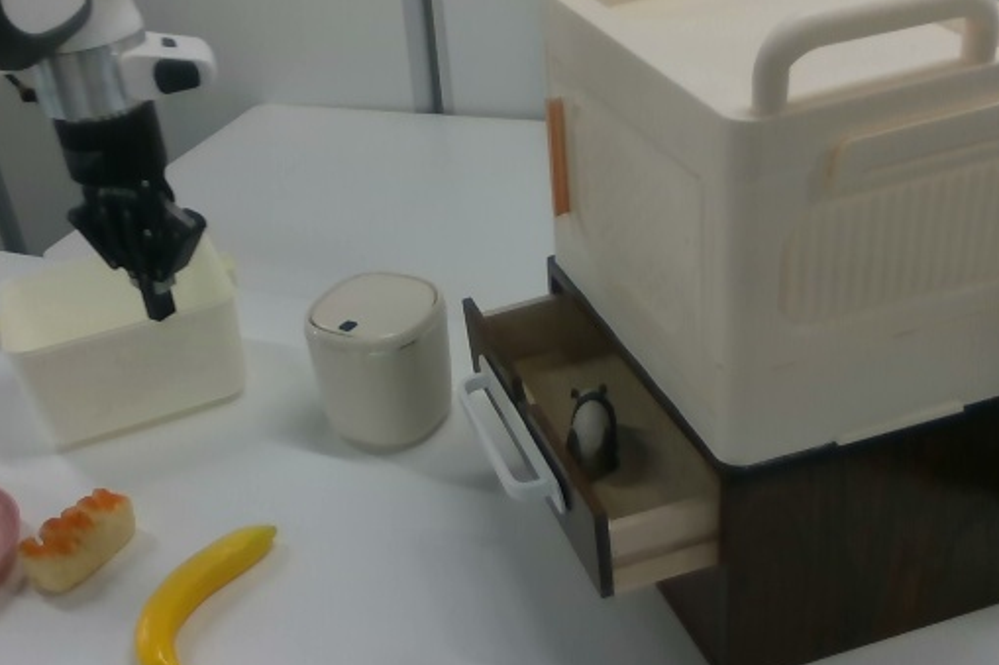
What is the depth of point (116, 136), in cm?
85.9
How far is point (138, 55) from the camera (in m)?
0.836
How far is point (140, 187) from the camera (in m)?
0.890
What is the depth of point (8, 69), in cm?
75.8
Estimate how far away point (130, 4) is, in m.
0.841
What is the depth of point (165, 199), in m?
0.900
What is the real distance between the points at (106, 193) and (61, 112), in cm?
8.5
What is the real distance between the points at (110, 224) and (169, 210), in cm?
5.7
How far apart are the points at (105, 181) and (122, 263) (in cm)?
9.1
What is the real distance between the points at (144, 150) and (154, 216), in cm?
5.2
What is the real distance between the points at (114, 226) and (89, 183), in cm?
5.2
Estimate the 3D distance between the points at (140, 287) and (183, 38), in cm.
19.8
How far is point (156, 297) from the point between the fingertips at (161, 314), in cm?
2.4
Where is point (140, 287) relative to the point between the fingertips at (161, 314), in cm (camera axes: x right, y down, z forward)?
-1.3, -2.1, -2.1
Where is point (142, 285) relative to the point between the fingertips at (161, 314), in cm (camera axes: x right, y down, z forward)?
-1.1, -2.2, -2.3
